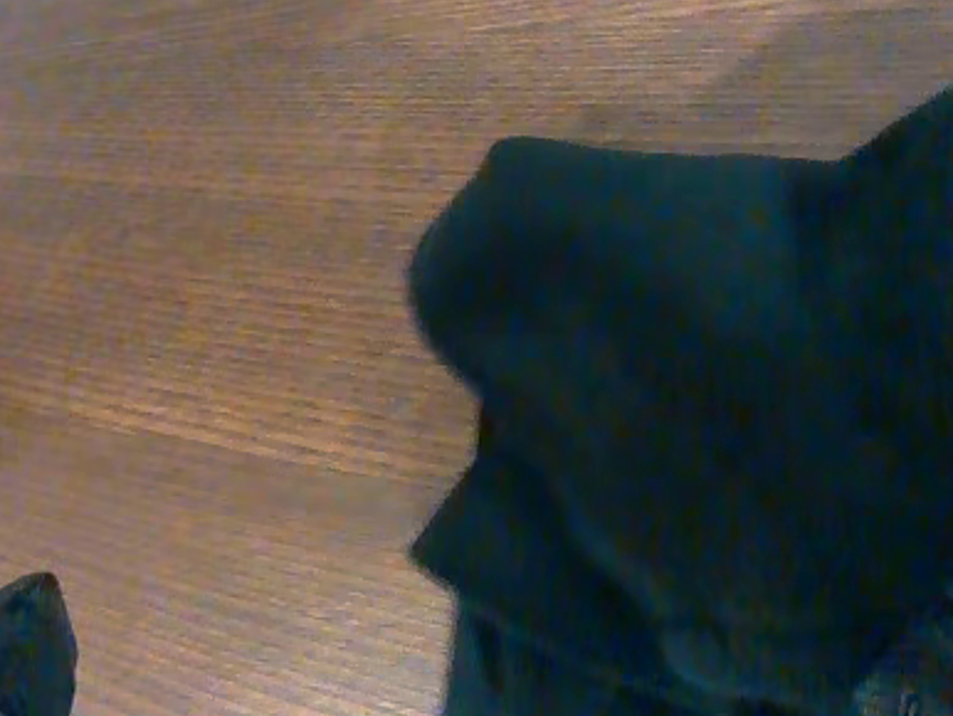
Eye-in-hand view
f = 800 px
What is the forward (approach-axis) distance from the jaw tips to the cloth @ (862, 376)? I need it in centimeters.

3.3

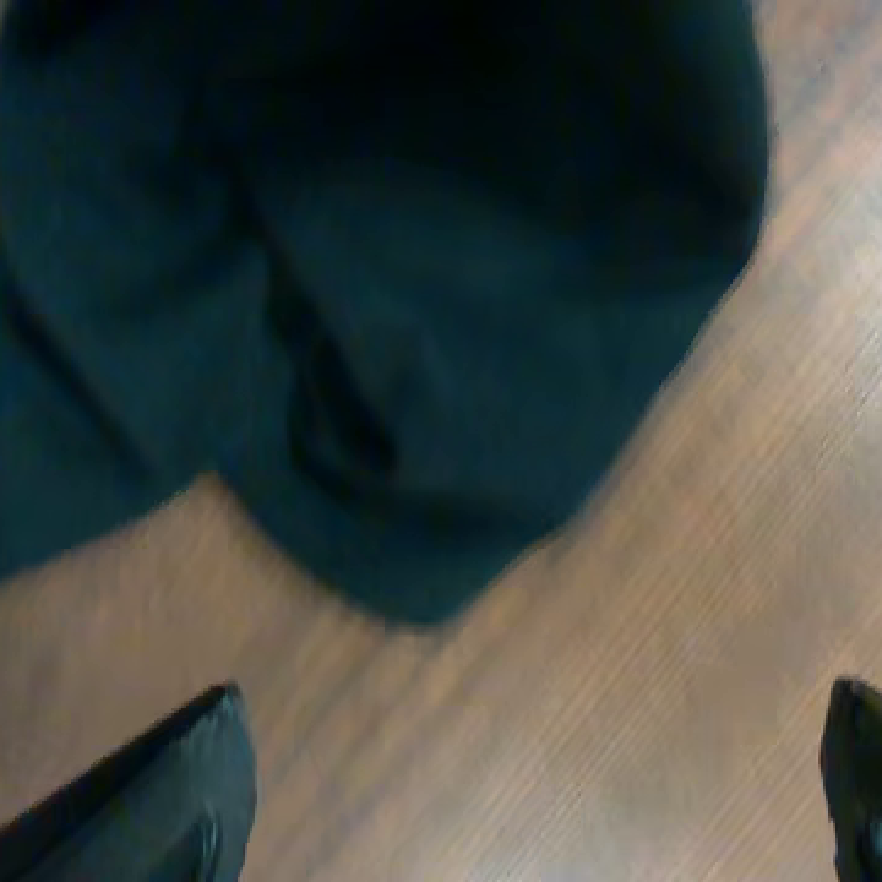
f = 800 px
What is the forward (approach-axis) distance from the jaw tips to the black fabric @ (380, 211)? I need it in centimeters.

11.3

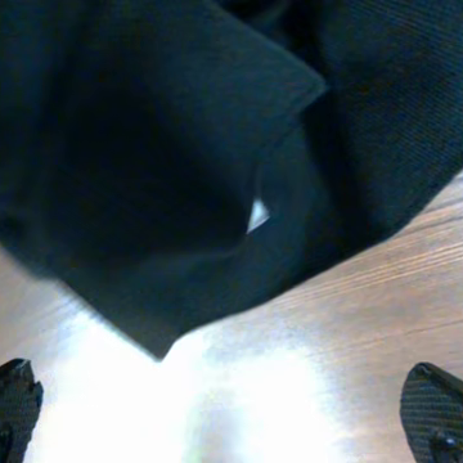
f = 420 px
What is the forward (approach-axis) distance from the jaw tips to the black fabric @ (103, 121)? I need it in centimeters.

9.9

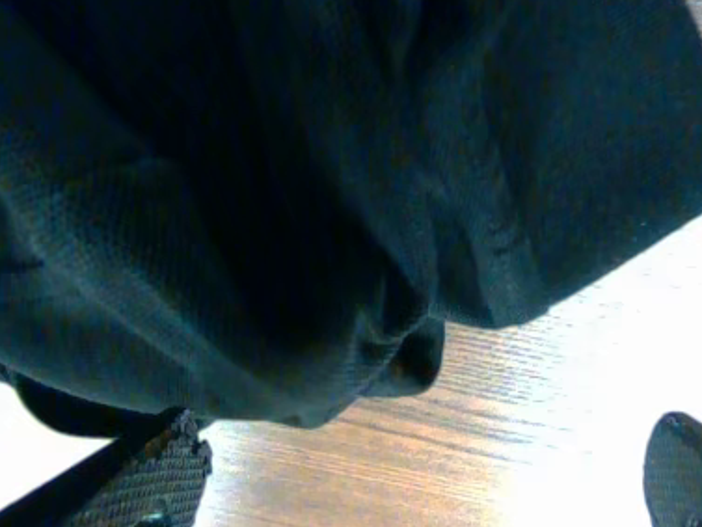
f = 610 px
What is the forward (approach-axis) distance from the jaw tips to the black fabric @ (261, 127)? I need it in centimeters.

5.8

